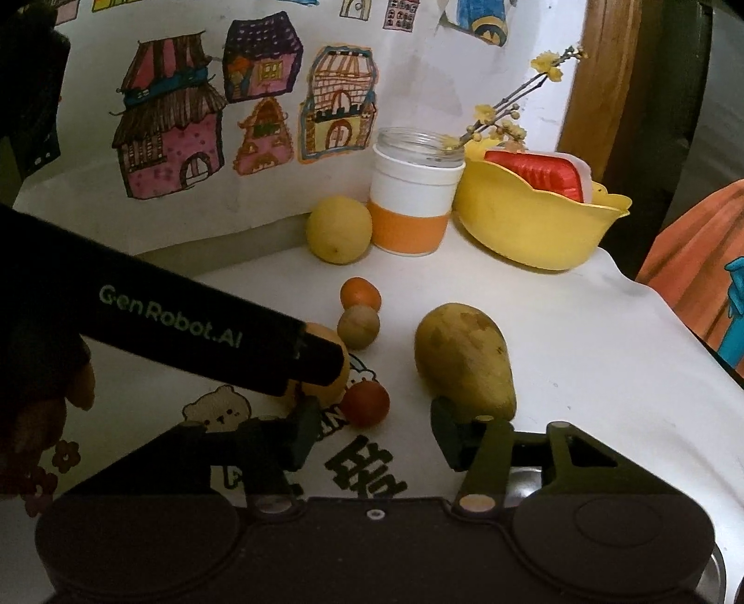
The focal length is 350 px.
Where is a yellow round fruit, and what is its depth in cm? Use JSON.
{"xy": [340, 229], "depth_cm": 27.2}
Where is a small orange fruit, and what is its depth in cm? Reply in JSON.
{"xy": [361, 294], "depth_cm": 23.4}
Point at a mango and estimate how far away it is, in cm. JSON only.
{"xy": [465, 360], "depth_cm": 17.1}
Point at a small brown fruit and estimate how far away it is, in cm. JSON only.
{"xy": [358, 328], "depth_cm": 21.2}
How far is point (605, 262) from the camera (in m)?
0.386
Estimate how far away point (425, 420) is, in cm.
18.9
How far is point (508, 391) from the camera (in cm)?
17.3
